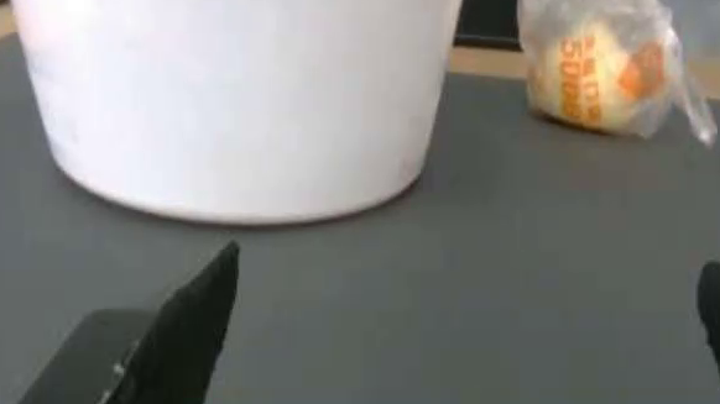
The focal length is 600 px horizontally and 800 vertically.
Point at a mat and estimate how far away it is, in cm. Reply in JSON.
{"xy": [518, 290], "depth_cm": 25.0}
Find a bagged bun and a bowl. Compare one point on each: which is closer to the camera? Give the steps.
Bagged bun: at (601, 58), depth ≈ 40.6 cm
Bowl: at (224, 58), depth ≈ 22.8 cm
Depths: 22.8 < 40.6
Closer to the camera: bowl
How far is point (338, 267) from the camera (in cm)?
24.8
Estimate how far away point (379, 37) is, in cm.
25.0
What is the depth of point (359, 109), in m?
0.262
